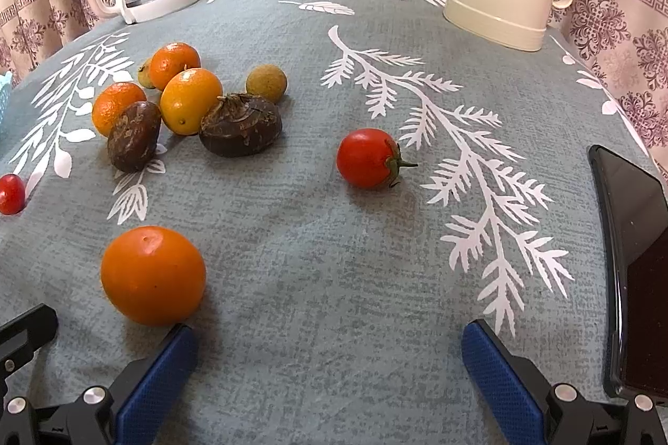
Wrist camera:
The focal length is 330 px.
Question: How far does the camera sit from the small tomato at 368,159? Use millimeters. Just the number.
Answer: 133

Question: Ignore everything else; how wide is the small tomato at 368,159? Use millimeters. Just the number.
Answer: 30

